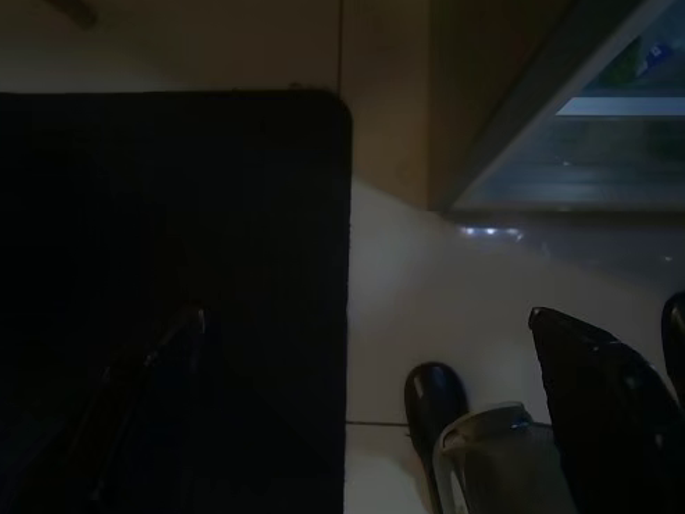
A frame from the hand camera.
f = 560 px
distance from camera to pixel x=324, y=311: 0.640 m.
larger camera distance pixel x=349, y=128 or pixel x=475, y=475: Pixel x=349, y=128.
more remote of pixel x=612, y=403 and pixel x=368, y=260: Pixel x=368, y=260.
